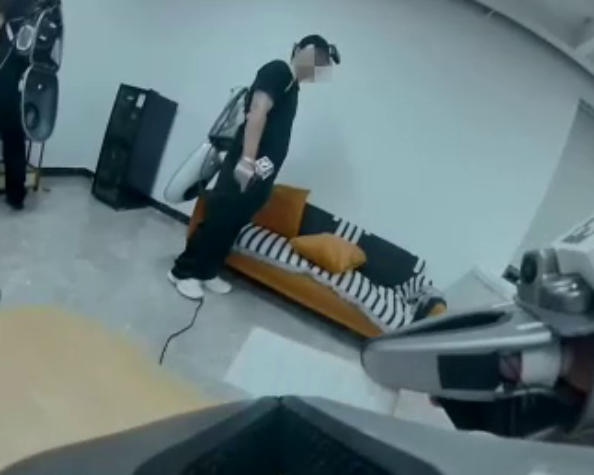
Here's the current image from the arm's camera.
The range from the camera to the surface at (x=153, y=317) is 116.9 centimetres.
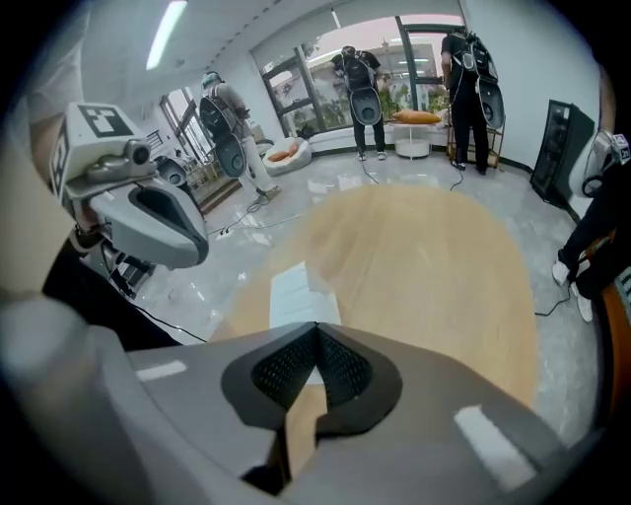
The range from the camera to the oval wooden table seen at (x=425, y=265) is 19.9 centimetres.
